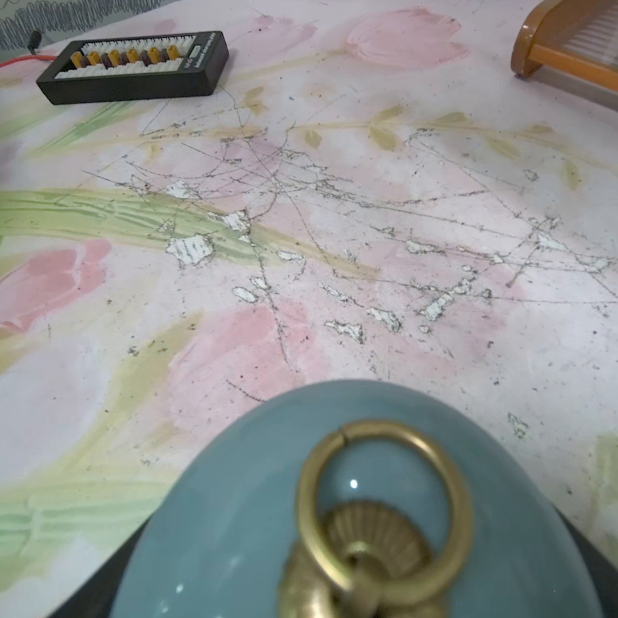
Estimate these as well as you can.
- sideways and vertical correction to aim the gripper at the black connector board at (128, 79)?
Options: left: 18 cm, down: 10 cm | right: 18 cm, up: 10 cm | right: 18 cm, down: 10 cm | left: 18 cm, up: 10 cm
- left: 18 cm, up: 10 cm
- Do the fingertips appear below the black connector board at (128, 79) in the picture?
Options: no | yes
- yes
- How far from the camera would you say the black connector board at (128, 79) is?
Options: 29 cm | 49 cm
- 29 cm
